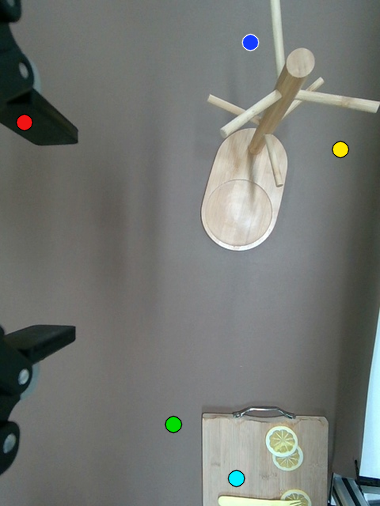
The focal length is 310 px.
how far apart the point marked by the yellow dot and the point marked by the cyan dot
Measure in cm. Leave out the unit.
64.7

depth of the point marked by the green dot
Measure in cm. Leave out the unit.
61.1

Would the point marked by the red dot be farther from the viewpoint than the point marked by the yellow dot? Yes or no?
No.

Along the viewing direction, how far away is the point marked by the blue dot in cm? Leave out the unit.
53.6

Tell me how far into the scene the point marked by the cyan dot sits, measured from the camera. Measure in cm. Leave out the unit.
59.0

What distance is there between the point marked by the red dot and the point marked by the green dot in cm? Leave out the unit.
62.8

